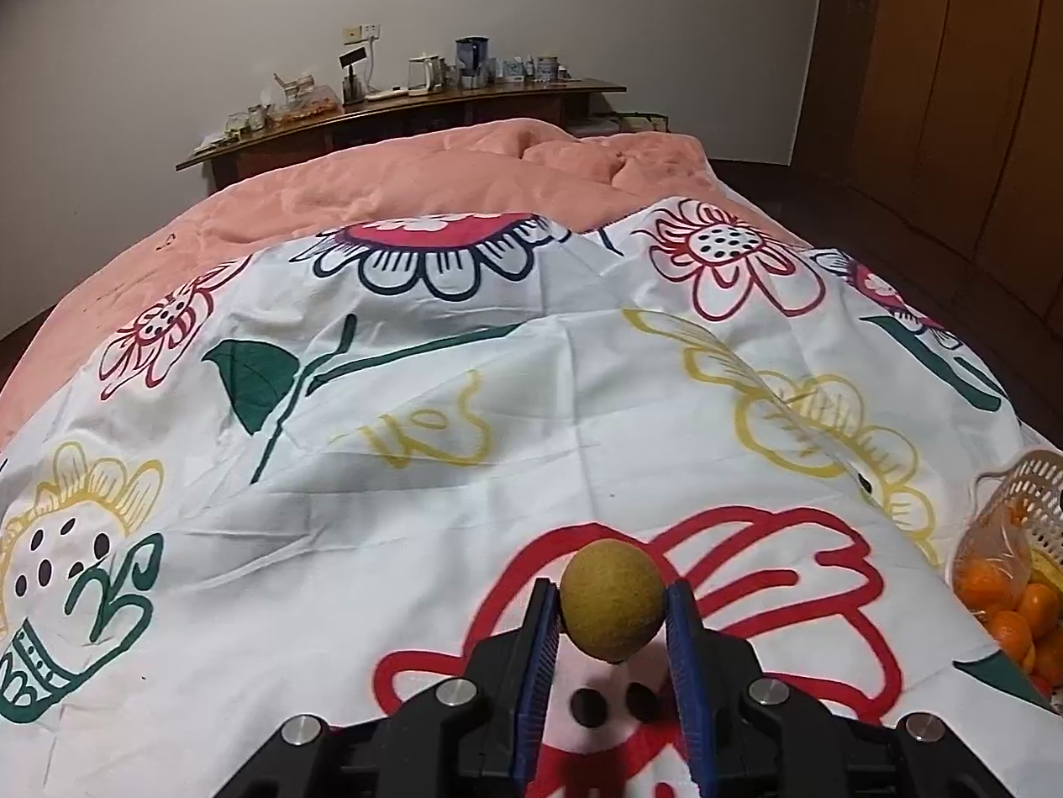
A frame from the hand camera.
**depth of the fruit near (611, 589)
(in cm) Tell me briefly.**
11.3 cm.

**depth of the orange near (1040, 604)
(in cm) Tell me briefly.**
23.6 cm.

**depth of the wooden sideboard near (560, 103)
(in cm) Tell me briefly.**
187.8 cm.

